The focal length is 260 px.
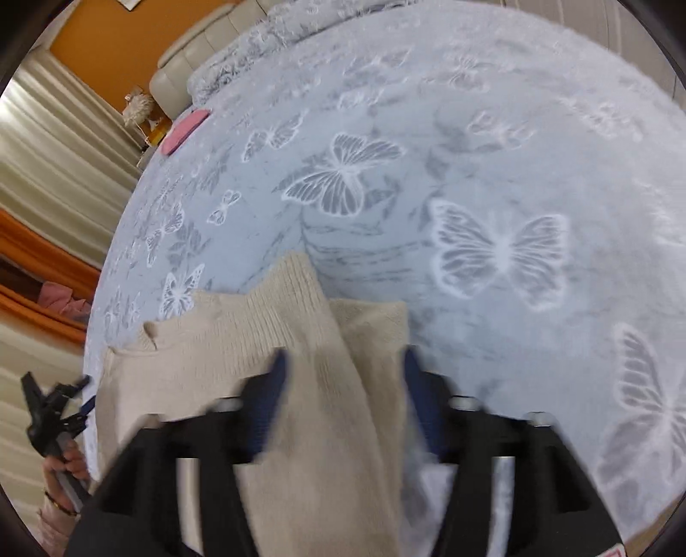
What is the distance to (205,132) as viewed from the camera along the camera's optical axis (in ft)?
2.10

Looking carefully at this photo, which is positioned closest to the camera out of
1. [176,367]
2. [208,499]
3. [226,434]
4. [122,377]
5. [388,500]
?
[208,499]

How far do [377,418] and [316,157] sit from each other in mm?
284

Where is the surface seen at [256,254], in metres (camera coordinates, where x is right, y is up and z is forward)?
(-0.092, 0.036, 0.268)

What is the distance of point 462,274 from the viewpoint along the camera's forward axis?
17.2cm

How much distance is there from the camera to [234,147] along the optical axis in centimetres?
43.6

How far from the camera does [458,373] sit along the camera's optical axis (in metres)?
0.15

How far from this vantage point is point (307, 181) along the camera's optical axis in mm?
280

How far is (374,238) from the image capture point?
0.698ft

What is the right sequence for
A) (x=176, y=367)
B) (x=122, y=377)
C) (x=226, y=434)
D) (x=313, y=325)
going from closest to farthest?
(x=226, y=434) < (x=313, y=325) < (x=176, y=367) < (x=122, y=377)

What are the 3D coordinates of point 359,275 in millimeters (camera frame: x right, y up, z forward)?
(11, 10, 206)

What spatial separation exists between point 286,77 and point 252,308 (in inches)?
26.37

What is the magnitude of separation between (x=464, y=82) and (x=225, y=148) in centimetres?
45.8

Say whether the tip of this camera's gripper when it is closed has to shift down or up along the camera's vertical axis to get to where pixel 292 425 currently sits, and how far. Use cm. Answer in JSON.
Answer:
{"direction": "down", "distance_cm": 5.3}

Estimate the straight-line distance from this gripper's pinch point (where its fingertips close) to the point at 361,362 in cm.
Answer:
4.0

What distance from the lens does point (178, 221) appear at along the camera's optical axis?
415 mm

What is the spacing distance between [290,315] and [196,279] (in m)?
0.19

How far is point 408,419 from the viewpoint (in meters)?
0.14

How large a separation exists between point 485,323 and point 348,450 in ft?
0.38

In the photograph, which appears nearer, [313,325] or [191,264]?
[313,325]

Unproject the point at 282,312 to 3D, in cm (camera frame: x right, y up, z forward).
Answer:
(-4.7, -1.8, 20.1)

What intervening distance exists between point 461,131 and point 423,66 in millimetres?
215

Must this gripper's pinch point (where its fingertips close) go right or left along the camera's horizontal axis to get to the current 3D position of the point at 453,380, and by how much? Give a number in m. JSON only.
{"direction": "right", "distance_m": 0.067}

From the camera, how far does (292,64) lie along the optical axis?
1.978 ft

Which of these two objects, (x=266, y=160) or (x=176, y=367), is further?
(x=266, y=160)

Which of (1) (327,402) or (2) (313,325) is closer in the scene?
(1) (327,402)

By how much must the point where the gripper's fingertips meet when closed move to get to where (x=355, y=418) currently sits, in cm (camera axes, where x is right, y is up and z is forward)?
(0.6, -4.1, 1.7)
